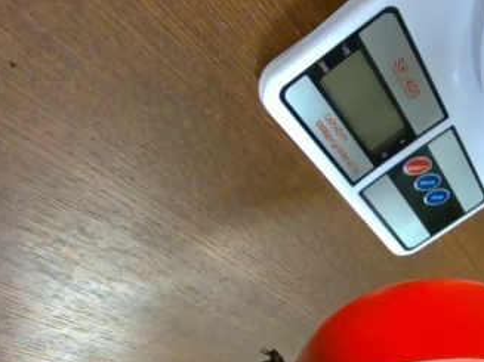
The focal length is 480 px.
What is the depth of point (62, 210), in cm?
19.7
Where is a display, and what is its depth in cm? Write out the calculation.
Pixel: (350, 83)
Endpoints: (344, 116), (383, 89)
Span in pixels = √((383 − 344)² + (116 − 89)²) = 47 px
Actual span ≈ 2.0 cm
Depth = focal length × actual span ÷ span in pixels = 480 × 2.0 ÷ 47 = 20.4 cm
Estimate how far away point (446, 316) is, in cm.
7.9
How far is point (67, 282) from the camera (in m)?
0.219
